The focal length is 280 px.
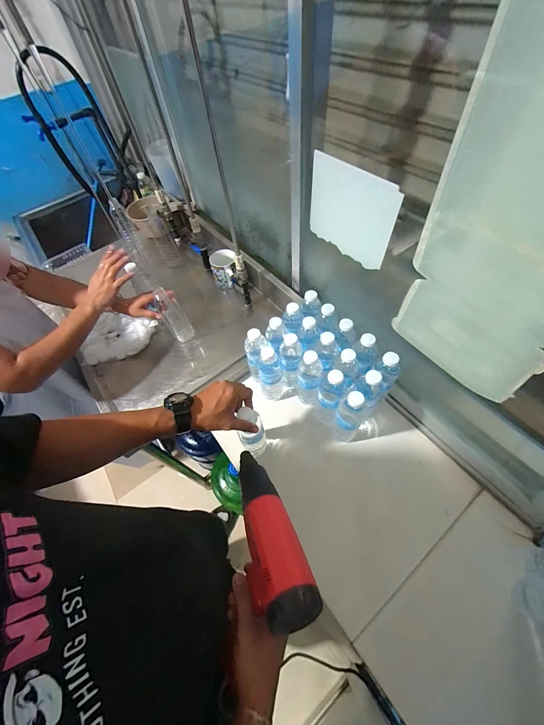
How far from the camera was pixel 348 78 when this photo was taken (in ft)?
1.943

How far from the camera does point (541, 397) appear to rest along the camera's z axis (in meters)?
0.696

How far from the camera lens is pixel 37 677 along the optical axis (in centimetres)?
19.4

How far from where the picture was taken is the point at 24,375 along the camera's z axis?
0.619 metres

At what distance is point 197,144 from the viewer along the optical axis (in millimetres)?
1027

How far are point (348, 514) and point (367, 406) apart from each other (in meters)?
0.246

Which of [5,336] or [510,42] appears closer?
[510,42]

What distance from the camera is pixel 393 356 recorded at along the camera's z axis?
0.603 m

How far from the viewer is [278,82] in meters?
0.717

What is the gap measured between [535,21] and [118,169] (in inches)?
60.05

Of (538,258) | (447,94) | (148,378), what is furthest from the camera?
(148,378)

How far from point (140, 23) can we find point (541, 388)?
68.54 inches

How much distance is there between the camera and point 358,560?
23.50 inches

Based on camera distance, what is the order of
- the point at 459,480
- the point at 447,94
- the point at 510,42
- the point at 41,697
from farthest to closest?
1. the point at 459,480
2. the point at 447,94
3. the point at 510,42
4. the point at 41,697

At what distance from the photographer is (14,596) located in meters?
0.198

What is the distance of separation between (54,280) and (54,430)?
0.549m

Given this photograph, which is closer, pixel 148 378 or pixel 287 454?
pixel 287 454

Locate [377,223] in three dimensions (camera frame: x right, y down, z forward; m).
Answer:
(0.184, -0.246, 0.494)

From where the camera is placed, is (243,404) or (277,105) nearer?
(243,404)

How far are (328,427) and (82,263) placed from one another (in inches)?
43.31

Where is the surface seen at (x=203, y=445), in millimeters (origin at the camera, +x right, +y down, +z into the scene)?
(-287, 346, 1183)

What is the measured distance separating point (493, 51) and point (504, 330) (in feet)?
1.074

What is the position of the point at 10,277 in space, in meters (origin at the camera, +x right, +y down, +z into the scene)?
(-0.669, -0.216, 0.699)
